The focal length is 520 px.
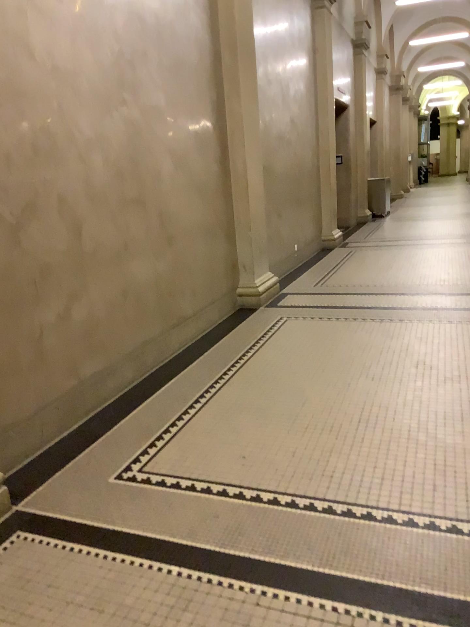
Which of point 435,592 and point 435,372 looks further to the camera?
point 435,372

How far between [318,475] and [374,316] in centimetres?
278

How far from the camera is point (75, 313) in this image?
10.4ft

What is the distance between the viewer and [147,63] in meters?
3.84

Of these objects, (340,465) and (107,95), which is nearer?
(340,465)

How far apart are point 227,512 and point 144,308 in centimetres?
200

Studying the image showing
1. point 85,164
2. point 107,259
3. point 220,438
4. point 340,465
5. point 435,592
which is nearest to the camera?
point 435,592

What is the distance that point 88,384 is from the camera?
3.28 m

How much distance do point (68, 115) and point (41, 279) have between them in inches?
38.9

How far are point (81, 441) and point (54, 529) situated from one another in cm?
78

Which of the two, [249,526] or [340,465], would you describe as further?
[340,465]

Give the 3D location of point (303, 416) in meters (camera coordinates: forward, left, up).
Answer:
(3.01, -0.40, -0.64)

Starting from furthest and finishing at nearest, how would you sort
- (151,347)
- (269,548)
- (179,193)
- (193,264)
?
1. (193,264)
2. (179,193)
3. (151,347)
4. (269,548)

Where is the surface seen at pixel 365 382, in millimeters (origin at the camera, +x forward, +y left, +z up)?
(3426, -862, -497)

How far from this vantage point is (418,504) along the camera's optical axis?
2156 mm

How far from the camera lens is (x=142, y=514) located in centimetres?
223

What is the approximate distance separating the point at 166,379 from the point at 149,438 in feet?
3.04

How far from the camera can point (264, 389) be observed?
3.44 meters

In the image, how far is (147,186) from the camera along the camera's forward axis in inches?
152

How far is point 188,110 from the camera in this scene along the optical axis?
452cm

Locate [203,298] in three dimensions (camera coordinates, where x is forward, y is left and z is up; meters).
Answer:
(4.84, 0.29, 0.07)

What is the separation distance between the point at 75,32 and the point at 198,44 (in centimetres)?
189

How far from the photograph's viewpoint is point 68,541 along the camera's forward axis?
211 cm
